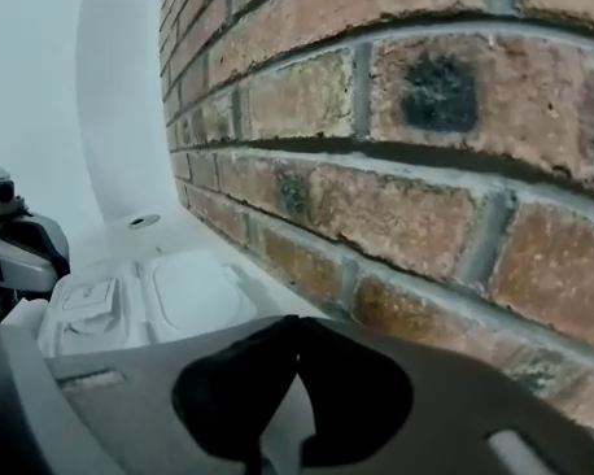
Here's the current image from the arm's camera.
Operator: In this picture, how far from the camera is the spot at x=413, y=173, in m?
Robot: Looks like 0.076 m.
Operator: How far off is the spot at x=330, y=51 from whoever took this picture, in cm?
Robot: 7.6 cm from the camera.
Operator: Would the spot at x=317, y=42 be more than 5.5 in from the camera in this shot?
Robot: Nope
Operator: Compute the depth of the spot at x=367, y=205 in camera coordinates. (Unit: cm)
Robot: Its depth is about 9.8 cm.
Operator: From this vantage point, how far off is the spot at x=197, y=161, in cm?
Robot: Depth: 25.9 cm.
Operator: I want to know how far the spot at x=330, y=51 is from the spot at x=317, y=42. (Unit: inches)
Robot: It's about 0.5 in.
